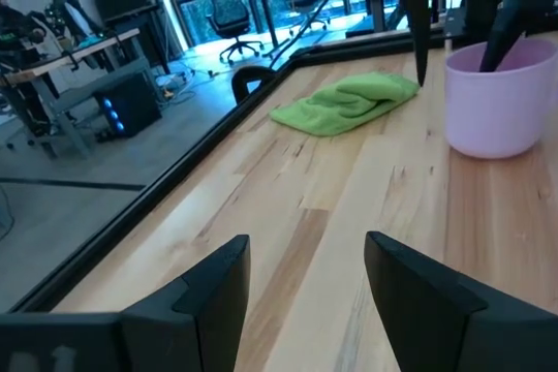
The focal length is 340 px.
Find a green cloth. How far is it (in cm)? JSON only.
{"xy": [367, 94], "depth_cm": 43.8}
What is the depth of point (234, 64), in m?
4.59
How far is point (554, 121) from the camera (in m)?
0.35
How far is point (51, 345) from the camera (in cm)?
3.6
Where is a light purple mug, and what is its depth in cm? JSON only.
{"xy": [500, 101], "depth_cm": 28.0}
